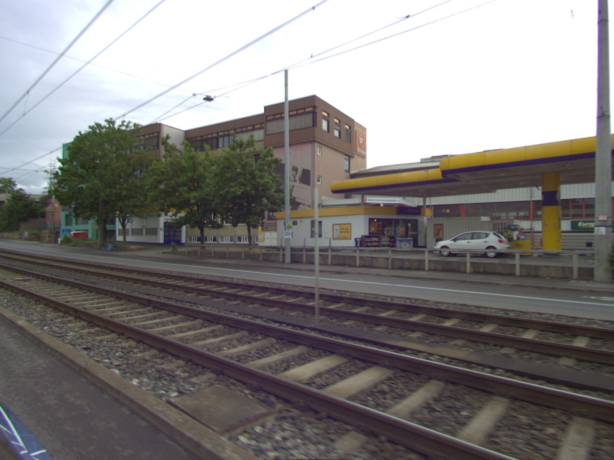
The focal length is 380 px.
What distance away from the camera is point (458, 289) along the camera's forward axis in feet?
45.2

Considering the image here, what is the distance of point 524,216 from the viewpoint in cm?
3885

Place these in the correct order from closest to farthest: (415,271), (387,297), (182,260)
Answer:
(387,297) → (415,271) → (182,260)

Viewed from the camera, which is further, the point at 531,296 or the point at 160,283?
the point at 160,283

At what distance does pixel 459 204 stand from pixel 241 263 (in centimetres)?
2633

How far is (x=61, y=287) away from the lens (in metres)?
12.8

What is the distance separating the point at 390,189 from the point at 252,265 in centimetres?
1058

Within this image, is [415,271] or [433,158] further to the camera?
[433,158]

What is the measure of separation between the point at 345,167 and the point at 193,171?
2596cm

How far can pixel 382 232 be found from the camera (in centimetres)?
3298

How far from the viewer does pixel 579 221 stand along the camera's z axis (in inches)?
1431

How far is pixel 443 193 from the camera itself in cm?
2871

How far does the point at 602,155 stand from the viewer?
15.9 metres

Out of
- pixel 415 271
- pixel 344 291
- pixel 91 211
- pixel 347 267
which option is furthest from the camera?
pixel 91 211

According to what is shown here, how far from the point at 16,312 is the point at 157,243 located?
1766 inches

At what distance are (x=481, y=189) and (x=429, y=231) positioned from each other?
192 inches

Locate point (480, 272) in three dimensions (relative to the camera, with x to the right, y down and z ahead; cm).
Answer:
(768, 183, 1690)

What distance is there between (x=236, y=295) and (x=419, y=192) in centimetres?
1937

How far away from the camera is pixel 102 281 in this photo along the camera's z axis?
15043 millimetres

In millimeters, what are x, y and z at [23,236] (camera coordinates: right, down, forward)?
(-56401, 1294, 76734)

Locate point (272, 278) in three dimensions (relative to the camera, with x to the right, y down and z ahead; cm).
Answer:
(-165, 223, 1832)

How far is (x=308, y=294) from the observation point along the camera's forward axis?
11.1 metres

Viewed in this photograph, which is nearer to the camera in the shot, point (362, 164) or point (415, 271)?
point (415, 271)
